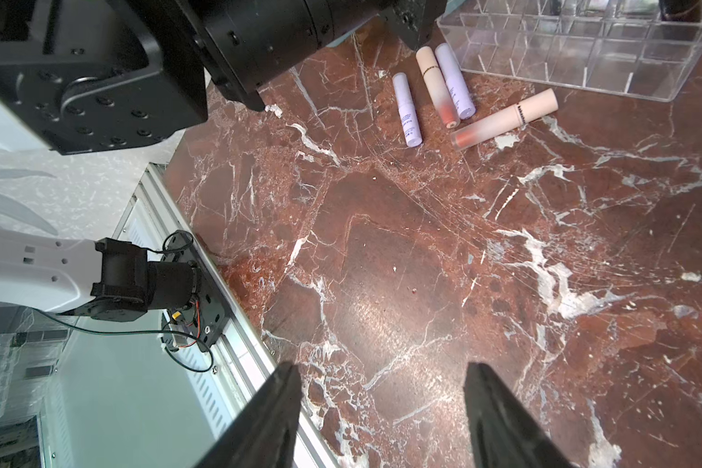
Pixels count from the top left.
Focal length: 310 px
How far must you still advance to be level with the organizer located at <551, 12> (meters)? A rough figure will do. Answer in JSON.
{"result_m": 0.26}
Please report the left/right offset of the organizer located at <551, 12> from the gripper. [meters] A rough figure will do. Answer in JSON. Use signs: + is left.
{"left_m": -0.15}
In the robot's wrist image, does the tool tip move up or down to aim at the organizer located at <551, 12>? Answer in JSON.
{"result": "up"}
